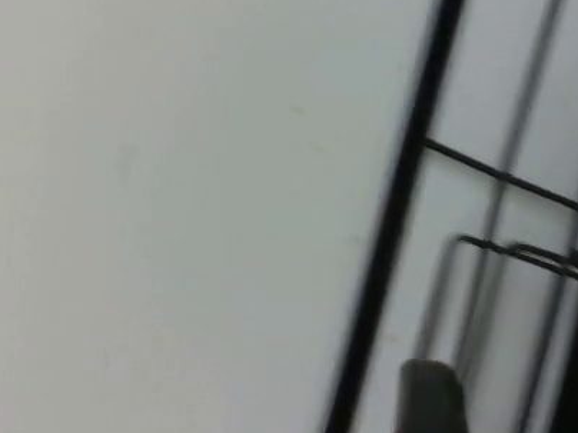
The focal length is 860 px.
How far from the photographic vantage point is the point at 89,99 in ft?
1.066

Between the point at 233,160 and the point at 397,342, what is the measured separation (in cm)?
12.0

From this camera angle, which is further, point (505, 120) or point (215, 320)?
point (505, 120)

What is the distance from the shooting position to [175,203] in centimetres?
34.5

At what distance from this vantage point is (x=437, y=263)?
0.412 meters

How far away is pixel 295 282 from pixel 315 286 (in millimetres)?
11

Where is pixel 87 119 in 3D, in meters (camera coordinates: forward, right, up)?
(0.325, -0.075, 0.036)

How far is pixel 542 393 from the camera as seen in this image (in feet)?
1.445

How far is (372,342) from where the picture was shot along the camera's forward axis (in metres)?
0.397

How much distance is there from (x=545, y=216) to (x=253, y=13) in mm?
186

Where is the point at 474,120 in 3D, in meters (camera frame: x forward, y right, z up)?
(0.417, 0.090, 0.047)

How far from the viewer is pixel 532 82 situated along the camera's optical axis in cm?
43.1

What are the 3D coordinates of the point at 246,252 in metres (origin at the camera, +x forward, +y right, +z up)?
(0.361, -0.018, -0.015)

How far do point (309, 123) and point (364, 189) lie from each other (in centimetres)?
4.1

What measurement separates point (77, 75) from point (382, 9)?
0.140 meters

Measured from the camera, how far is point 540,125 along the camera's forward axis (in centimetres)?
43.4

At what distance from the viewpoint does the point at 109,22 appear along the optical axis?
0.326 meters

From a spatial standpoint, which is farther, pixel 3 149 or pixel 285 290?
pixel 285 290

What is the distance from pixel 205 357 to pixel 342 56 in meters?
0.142

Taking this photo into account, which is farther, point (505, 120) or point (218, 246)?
point (505, 120)

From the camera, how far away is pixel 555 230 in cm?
44.1
